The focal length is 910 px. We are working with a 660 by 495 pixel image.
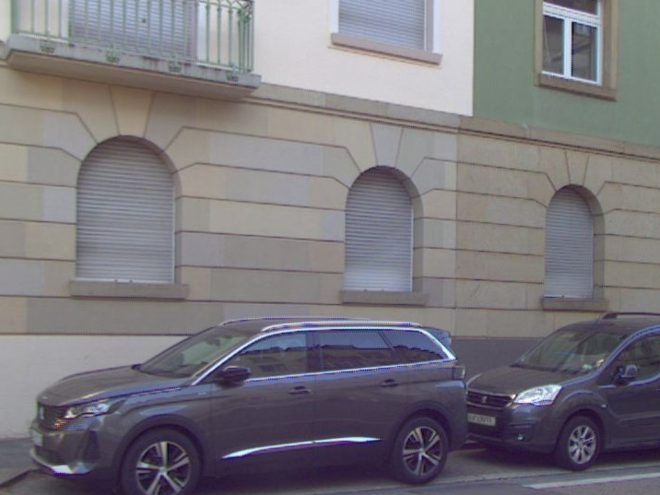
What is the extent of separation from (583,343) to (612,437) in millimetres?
2013

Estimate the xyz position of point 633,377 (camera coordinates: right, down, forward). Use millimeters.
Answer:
(3732, 1528, 10945)

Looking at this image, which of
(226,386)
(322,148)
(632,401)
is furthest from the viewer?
(322,148)

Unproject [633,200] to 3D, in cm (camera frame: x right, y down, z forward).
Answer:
(558, -82, 1661)

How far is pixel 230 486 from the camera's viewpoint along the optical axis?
8.66 m

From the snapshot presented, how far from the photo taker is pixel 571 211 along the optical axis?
53.5ft

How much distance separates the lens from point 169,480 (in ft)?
26.7

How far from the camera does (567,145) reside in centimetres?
1590

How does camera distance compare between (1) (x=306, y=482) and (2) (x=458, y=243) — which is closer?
(1) (x=306, y=482)

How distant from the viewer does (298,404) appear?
28.4 feet

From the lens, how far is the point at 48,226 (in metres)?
11.5

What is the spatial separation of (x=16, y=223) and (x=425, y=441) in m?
5.69

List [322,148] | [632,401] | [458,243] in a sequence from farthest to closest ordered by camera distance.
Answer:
[458,243], [322,148], [632,401]

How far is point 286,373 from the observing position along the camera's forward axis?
8.73 meters

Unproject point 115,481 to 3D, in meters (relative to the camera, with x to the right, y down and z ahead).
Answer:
(-2.02, 2.12, 8.46)

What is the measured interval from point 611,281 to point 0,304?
10.4 metres

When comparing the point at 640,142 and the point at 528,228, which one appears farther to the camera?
the point at 640,142

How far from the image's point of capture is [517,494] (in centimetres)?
822

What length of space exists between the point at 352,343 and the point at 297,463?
1433 mm

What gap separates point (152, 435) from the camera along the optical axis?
26.4 feet

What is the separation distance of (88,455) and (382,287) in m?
6.76

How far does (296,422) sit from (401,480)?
132 cm

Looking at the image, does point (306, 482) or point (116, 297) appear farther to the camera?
point (116, 297)
